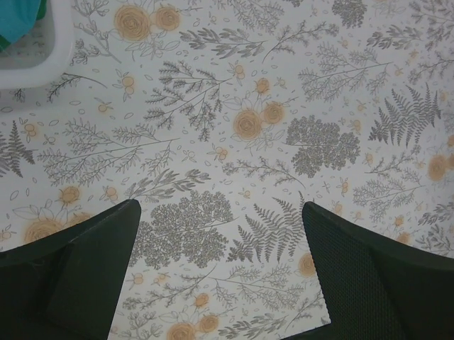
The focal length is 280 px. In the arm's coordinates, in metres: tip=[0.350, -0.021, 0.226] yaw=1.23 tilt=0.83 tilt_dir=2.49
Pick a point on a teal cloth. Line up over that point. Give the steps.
Teal cloth: pixel (18, 13)
Spot straight below the gripper: (167, 170)
Error right in the image: about -0.130 m
Error up in the image: about 0.140 m
Image right, in the arm's axes = (cos(yaw), sin(yaw)) = (cos(1.23), sin(1.23)) = (0.334, 0.942)
Image up, in the arm's axes = (-sin(yaw), cos(yaw)) = (-0.942, 0.334)
Move = error right * image right + error up * image up = -0.130 * (0.334, 0.942) + 0.140 * (-0.942, 0.334) = (-0.175, -0.076) m
Goal = tip + move = (0.350, -0.021) + (-0.175, -0.076) = (0.175, -0.097) m
Length of the move = sqrt((-0.175)^2 + (-0.076)^2) = 0.191 m
Lined up to begin with (within 0.02 m)? 0.191 >= 0.02, so no
